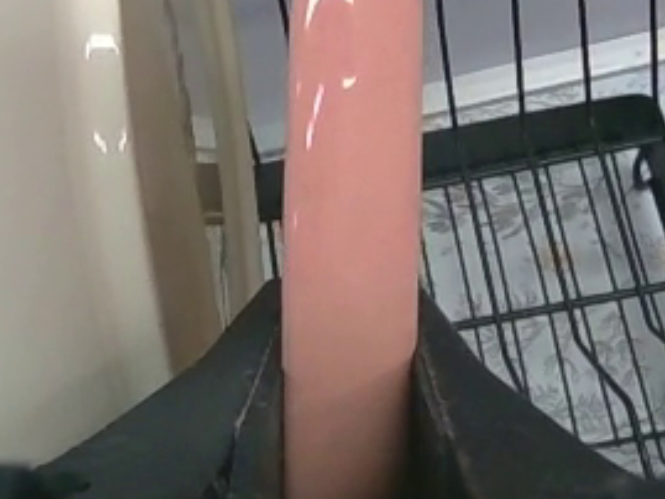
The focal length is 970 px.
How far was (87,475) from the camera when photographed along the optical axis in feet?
0.256

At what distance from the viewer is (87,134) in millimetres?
136

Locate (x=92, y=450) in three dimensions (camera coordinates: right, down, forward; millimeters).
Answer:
(-21, 17, 85)

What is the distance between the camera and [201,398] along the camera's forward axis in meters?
0.098

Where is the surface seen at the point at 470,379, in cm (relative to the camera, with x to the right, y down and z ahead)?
(1.5, 1.3, 10.3)

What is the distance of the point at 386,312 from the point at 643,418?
391 mm

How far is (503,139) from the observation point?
47.8 centimetres

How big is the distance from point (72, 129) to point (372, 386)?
2.23 inches

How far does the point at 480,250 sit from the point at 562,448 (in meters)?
0.412

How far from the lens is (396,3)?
0.114 m

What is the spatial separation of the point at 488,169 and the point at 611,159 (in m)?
0.073

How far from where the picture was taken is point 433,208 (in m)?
0.525

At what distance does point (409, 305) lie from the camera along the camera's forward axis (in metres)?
0.115

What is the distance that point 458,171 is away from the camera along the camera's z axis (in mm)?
494

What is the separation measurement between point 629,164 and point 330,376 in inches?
17.00

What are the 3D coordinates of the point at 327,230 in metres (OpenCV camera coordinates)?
(-0.001, -0.002, 0.114)

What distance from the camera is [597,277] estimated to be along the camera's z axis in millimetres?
496
